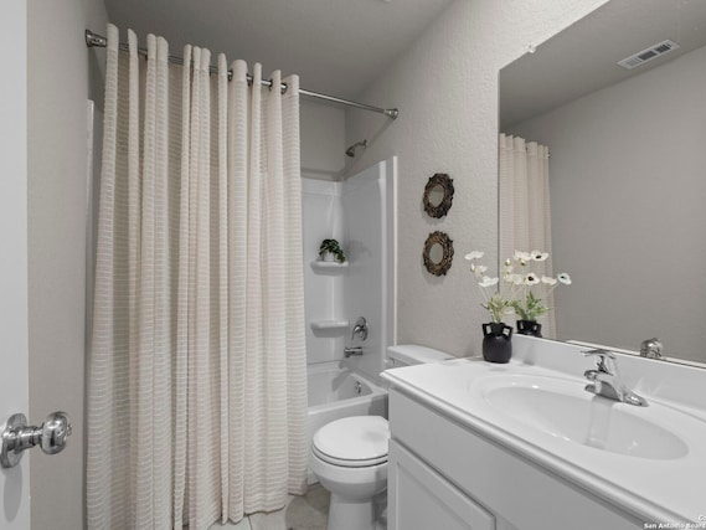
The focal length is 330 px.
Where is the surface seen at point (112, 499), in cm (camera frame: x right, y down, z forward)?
(-100, 97, 136)

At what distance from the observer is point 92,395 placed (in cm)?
128

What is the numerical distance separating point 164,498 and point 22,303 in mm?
1236

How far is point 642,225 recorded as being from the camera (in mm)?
956

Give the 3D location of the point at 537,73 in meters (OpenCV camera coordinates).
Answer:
(0.71, -0.73, 1.25)

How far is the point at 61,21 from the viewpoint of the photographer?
1.05m

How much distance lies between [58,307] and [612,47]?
1.95 m

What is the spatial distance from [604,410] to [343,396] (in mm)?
1914

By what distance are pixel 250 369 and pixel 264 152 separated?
1091 mm

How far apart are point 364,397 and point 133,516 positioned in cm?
114

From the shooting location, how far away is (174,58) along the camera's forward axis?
1.47 meters

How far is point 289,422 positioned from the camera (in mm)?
1671

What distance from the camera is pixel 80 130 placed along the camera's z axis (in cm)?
126

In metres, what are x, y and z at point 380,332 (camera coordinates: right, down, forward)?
(0.18, 0.45, 2.18)

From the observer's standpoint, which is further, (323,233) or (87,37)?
(323,233)

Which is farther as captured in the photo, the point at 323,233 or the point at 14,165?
the point at 323,233

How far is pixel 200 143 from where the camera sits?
1.49m

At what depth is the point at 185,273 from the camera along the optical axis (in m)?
1.44

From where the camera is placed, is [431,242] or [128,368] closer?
[128,368]

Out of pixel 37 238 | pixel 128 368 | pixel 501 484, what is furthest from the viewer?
pixel 128 368

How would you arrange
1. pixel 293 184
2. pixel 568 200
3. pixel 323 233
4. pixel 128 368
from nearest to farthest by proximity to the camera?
pixel 568 200 → pixel 128 368 → pixel 293 184 → pixel 323 233

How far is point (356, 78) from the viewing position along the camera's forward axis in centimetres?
232

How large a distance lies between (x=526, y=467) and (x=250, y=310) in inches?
49.5
